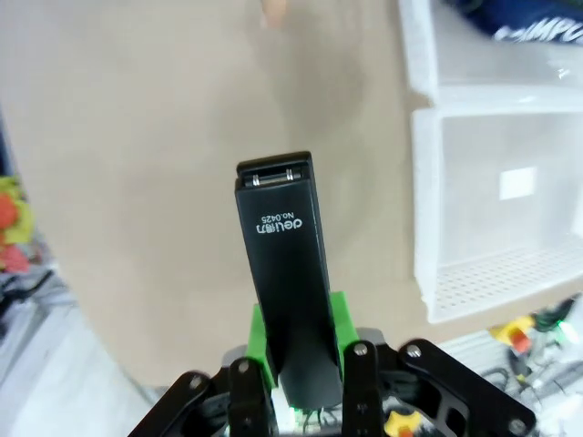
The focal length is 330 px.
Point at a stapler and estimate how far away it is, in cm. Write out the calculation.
Position in the image: (283, 264)
Opposite edges: (256, 289), (328, 277)
Apparent size = √((328 - 256)² + (289 - 277)²) = 73 px
True size ≈ 2.7 cm
Distance from the camera = focal length · true size / apparent size = 330 · 2.7 / 73 = 12.2 cm
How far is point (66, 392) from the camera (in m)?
1.101
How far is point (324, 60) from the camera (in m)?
0.267
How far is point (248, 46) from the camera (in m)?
0.259
